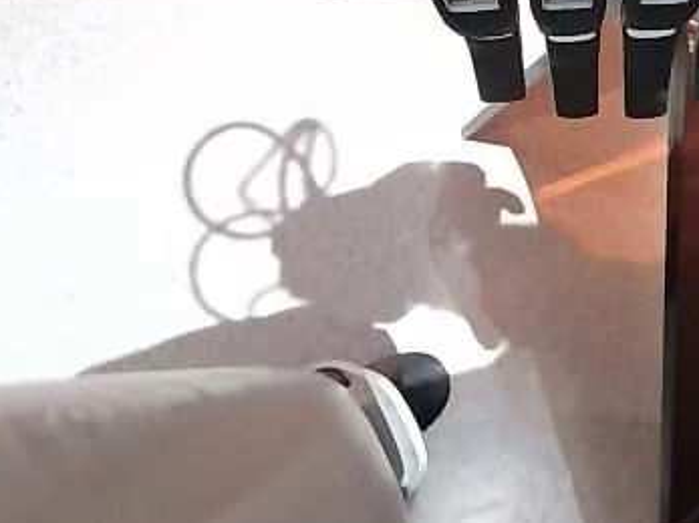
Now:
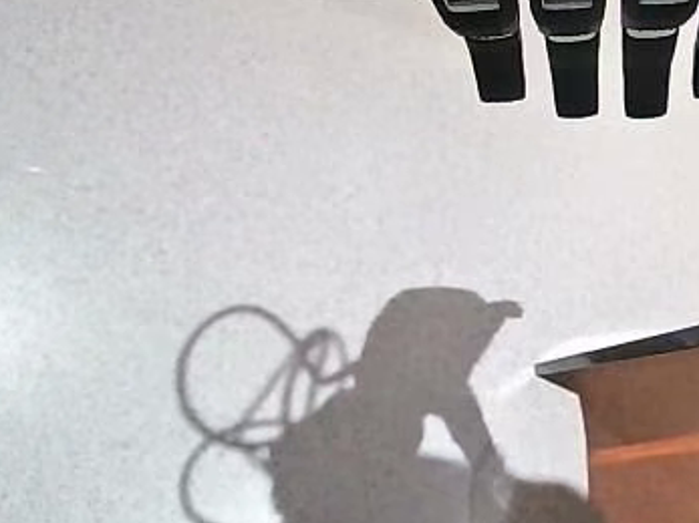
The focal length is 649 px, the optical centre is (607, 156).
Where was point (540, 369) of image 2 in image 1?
[465, 131]
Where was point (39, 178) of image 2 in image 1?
out of view
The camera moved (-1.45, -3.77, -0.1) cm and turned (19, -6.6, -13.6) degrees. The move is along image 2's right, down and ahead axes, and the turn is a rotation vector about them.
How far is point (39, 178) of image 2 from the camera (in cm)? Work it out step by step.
In image 1: out of view, so can't triangulate
Depth by eye: about 49.4 cm
